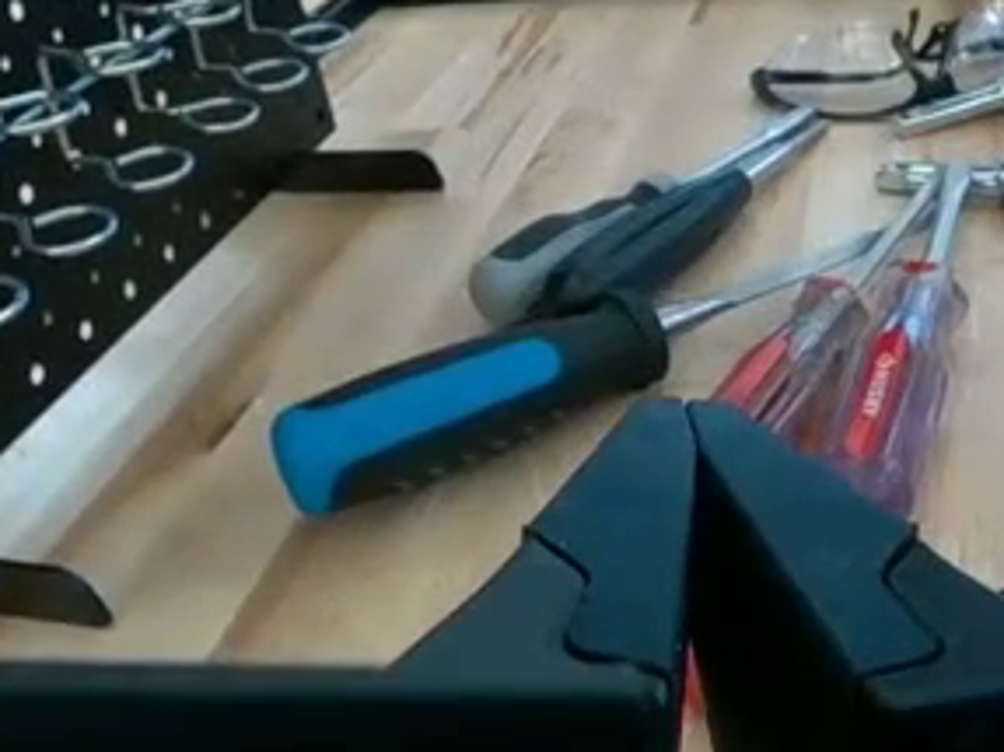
The handle at pixel (x=435, y=414) is roughly 3.4 cm across.
In real life, the handle at pixel (x=435, y=414) is about 12.7 cm long.
